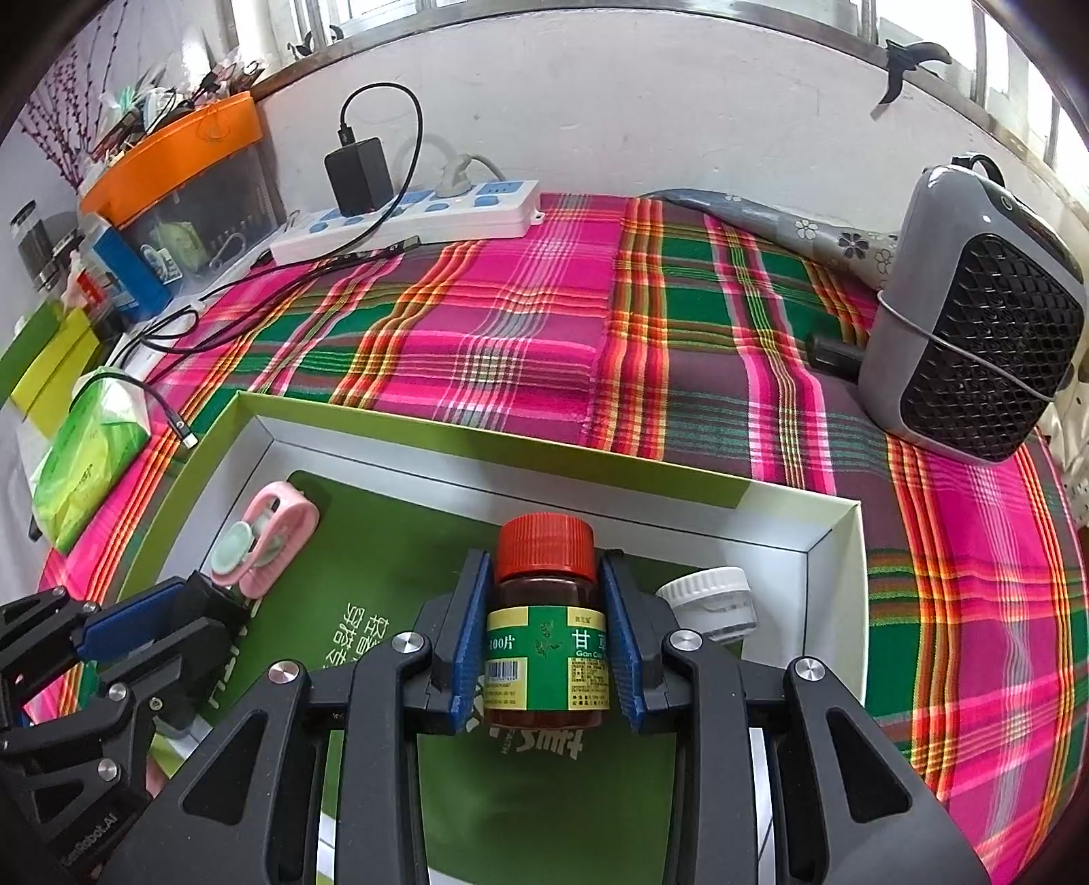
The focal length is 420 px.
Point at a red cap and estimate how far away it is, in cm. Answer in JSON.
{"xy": [535, 542], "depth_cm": 10.6}
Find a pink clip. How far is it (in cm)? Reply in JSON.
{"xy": [281, 521], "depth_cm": 12.8}
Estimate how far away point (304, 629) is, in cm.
12.2
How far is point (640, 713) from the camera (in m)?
0.065
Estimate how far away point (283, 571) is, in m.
0.136
